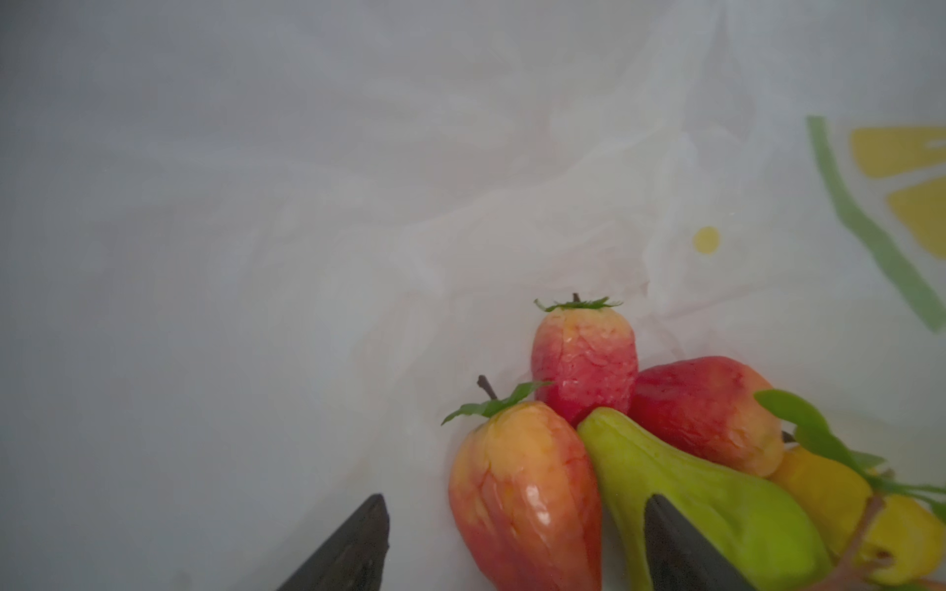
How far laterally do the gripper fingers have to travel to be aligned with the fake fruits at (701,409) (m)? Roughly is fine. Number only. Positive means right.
+0.09
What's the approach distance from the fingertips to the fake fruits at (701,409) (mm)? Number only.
59
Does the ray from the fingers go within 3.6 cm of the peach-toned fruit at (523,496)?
yes
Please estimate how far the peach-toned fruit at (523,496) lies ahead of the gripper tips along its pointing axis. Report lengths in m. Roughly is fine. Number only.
0.02
